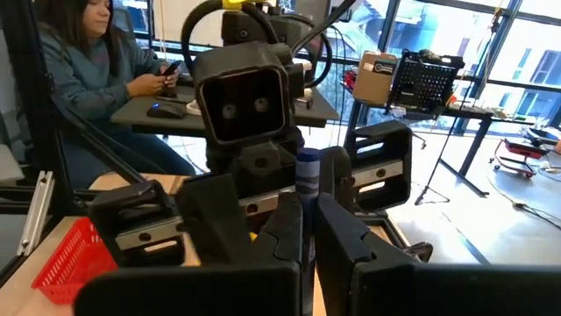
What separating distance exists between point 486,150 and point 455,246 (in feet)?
7.374

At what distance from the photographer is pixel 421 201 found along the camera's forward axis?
256.1 centimetres

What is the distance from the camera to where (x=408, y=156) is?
0.173 m

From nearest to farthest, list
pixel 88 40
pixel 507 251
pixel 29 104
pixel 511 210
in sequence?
pixel 29 104
pixel 88 40
pixel 507 251
pixel 511 210

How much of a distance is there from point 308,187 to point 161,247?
111mm

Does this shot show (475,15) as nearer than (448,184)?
No

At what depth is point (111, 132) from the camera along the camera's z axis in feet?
3.205

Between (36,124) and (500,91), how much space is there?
5159mm

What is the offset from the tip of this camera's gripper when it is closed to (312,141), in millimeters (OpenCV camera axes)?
(294, -204, 3166)

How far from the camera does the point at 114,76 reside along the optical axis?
109.2cm

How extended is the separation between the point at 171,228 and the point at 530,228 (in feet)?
10.421

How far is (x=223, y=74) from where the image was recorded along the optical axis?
0.471 feet

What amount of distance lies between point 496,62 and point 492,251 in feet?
10.076

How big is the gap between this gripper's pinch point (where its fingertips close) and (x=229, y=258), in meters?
0.048

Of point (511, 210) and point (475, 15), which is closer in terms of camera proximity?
point (511, 210)

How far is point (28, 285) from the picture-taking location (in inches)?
17.69

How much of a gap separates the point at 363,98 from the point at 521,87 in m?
3.390

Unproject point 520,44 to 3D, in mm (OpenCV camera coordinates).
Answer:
(3184, -1542, 3826)

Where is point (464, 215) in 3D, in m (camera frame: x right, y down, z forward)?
(1.551, 0.501, 2.456)

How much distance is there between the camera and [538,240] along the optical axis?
2.275 m

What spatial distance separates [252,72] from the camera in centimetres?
14.7

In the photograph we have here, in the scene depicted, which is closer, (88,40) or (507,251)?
(88,40)

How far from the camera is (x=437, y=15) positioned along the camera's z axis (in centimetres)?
343.9

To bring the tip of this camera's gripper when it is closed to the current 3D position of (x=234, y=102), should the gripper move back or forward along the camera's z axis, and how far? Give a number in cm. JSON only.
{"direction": "forward", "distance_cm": 4.4}

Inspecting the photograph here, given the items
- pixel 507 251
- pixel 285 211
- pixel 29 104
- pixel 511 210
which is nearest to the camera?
pixel 285 211

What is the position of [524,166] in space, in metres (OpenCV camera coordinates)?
(2.926, 0.104, 3.449)

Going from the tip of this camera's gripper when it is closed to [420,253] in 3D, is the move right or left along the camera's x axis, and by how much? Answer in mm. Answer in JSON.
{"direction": "right", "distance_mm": 283}
